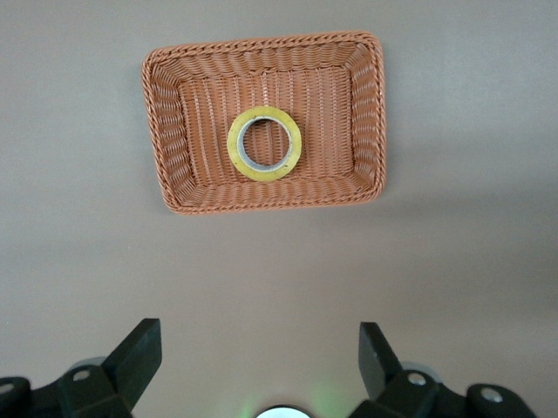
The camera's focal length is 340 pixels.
<question>What distance is pixel (162, 374) from the camera at (cm)? Answer in a sentence.</question>
<answer>The scene depth at pixel (162, 374) is 68.1 cm.</answer>
<question>How far does pixel (387, 65) lie from the point of view of this shot (cm)? Answer in a sentence.</question>
<answer>Relative to the camera, pixel (387, 65) sits at a depth of 53.1 cm.</answer>
<question>How far does pixel (231, 23) sit from pixel (387, 65) (cm)? Answer in a sentence.</question>
<answer>A straight line from pixel (387, 65) to pixel (231, 23) would be 25.3 cm long.</answer>
<question>Pixel (231, 23) is it farther from camera than pixel (525, 267)? Write 1 for yes and 0 for no.</question>
<answer>0</answer>
<question>If you stretched a string from pixel (399, 167) straight to pixel (280, 102), how long would it be (cm)? Answer in a sentence.</question>
<answer>A straight line from pixel (399, 167) to pixel (280, 102) would be 22.8 cm long.</answer>
<question>How far away from the viewer does pixel (479, 194) sit (cm)? Answer in a sentence.</question>
<answer>The camera's distance to pixel (479, 194) comes out to 58.0 cm.</answer>
<question>What depth would a depth sensor at the camera report for pixel (280, 102) (cm)? Answer in a sentence.</question>
<answer>The z-distance from the camera to pixel (280, 102) is 54.2 cm.</answer>
<question>What's the camera depth reading for pixel (399, 167) (cm)? Answer in a sentence.</question>
<answer>Seen from the camera, pixel (399, 167) lies at a depth of 57.1 cm.</answer>
